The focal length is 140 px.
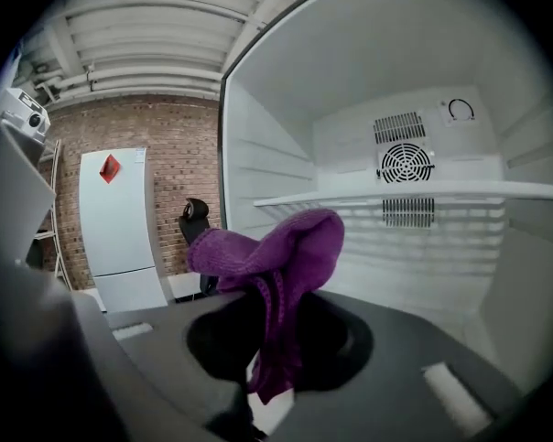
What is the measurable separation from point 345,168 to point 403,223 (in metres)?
0.14

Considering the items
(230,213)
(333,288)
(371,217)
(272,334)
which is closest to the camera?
(272,334)

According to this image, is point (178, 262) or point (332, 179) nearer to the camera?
point (332, 179)

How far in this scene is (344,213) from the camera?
24.5cm

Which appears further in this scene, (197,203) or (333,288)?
(197,203)

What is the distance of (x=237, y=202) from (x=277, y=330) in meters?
0.14

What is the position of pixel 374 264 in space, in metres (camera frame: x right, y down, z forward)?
(0.177, 0.081, 0.212)

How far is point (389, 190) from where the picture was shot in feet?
0.23

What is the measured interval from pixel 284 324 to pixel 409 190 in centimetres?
11.8

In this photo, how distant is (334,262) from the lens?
0.09 metres

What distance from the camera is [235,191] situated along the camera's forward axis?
16.3 centimetres

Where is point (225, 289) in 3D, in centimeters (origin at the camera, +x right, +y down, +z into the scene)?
(-3.6, 4.8, 8.8)

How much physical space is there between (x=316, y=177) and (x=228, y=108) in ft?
0.67

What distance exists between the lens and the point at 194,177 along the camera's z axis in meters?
1.30

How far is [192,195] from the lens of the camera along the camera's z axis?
1.30 meters

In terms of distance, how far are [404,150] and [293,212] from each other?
20.8 centimetres

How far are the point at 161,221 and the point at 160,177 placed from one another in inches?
16.88

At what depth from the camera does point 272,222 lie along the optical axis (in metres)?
0.20

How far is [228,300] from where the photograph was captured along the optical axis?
0.221ft

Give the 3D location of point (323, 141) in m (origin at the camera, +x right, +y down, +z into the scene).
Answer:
(0.097, -0.166, 0.255)

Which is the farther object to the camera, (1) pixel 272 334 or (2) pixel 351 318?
(1) pixel 272 334

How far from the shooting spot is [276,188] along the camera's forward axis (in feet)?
0.67

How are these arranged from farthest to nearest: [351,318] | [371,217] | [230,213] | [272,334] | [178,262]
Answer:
[178,262], [371,217], [230,213], [272,334], [351,318]
